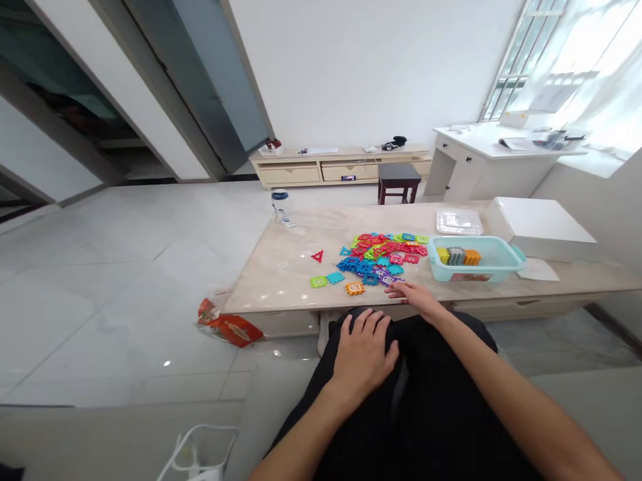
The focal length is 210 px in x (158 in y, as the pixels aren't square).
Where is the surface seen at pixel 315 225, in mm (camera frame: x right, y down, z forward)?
(-20, -93, 1003)

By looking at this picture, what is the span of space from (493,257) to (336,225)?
0.646 meters

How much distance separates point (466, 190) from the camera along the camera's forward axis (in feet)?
3.691

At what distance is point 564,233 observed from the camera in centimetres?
57.6

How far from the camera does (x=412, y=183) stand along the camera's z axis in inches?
53.91

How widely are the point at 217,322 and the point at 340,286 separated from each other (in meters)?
0.522

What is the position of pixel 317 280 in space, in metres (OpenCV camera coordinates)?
(-0.007, 0.177, 0.718)

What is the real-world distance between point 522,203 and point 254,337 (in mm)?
1353

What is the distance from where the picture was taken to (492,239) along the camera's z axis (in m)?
0.631

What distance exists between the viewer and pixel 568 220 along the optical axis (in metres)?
0.616

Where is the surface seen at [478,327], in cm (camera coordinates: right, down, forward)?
(36.2, 26.9, 44.1)

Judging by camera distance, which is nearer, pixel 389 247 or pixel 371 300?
pixel 371 300

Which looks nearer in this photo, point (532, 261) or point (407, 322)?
point (407, 322)

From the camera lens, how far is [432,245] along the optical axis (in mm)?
627

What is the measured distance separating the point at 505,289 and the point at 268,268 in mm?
795

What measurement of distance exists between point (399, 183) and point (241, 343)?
1.475 metres

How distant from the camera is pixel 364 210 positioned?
3.547 ft

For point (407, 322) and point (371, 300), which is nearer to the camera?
point (407, 322)

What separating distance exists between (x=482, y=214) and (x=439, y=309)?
0.760 meters

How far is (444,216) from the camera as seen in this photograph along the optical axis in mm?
908

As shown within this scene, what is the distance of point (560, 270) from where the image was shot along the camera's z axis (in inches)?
23.62
